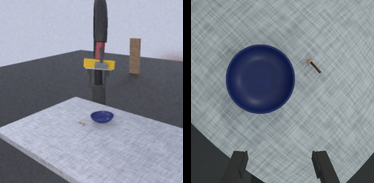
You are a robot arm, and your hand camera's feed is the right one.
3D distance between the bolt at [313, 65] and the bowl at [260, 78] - 95 mm.
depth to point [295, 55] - 247 mm.
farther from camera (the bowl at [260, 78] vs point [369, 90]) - Point [369, 90].
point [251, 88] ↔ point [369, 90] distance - 243 mm.
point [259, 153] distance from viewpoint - 251 mm.
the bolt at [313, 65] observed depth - 245 mm.
